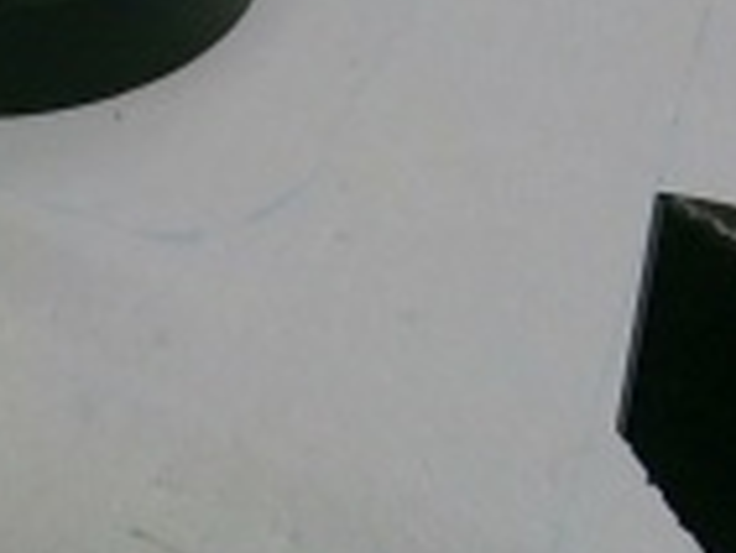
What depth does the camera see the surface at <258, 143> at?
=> 261 millimeters.
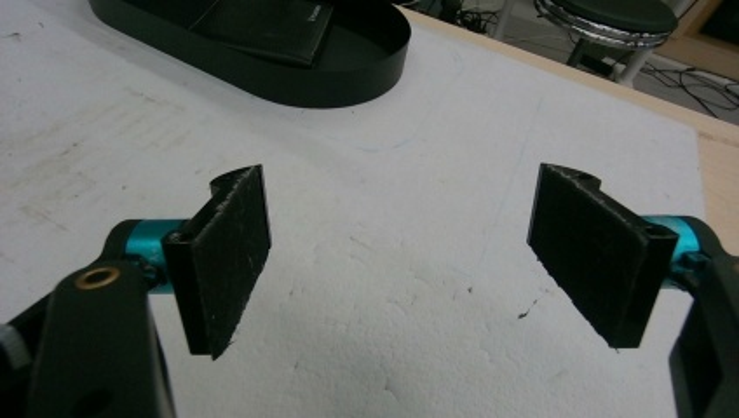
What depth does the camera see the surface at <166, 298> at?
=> 166 millimeters.
